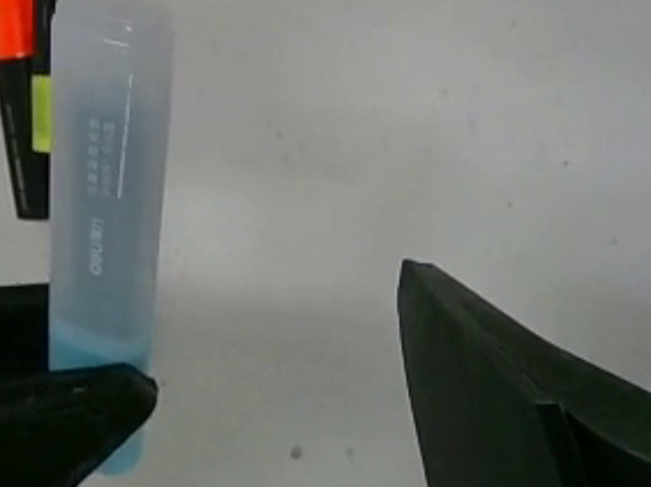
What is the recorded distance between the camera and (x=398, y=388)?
30.4cm

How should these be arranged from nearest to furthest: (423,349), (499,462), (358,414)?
(499,462), (423,349), (358,414)

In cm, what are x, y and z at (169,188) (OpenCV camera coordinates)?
(-6.1, -2.2, 35.3)

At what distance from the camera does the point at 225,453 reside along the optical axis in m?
0.360

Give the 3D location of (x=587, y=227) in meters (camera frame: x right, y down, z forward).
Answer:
(0.070, -0.005, 0.256)

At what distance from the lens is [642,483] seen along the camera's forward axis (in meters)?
0.068

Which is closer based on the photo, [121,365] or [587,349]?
[121,365]

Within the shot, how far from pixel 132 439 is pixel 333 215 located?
12.3 cm

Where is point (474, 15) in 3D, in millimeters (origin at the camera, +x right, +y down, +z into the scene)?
(43, -66, 264)

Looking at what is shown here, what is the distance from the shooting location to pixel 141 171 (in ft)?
0.565

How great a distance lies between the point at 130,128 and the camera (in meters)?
0.166

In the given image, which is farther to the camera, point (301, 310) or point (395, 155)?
point (301, 310)

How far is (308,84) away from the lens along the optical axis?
304 mm

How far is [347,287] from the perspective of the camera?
0.309 m

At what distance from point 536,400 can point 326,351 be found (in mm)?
229

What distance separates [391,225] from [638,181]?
78 mm

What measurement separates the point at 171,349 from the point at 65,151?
20.9cm

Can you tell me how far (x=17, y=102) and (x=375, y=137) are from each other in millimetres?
177

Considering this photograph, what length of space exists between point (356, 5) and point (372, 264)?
0.083 meters

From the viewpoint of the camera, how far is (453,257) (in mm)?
284

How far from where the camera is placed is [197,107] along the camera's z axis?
0.337 meters

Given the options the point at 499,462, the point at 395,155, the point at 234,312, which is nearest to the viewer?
the point at 499,462

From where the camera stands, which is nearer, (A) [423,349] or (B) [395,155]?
(A) [423,349]
